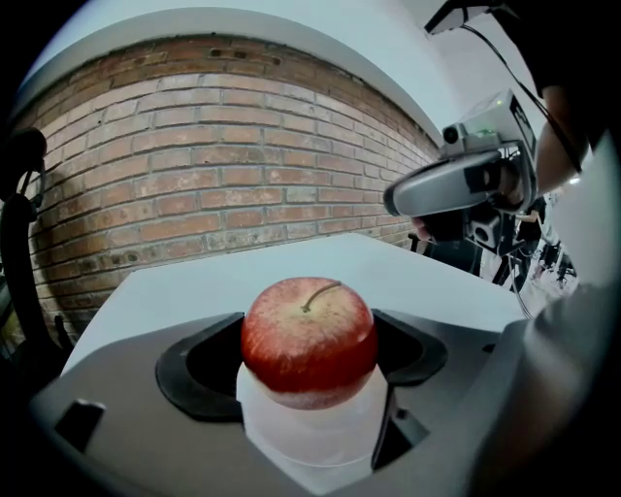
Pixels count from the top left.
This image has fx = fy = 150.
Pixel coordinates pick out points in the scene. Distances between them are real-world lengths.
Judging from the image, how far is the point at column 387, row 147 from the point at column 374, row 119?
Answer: About 6.0 in, straight-line.
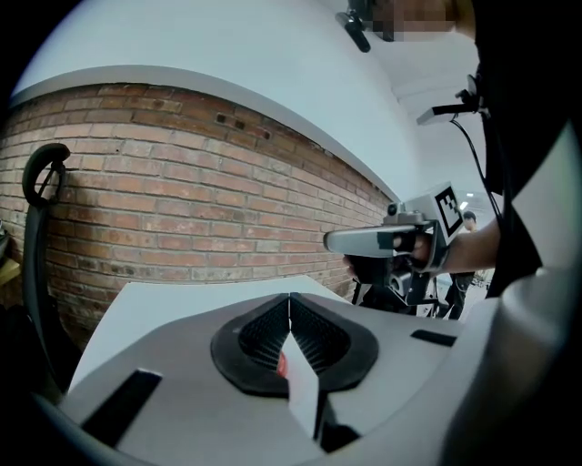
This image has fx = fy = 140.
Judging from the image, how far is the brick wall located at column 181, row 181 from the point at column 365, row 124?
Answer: About 38.3 in, straight-line.
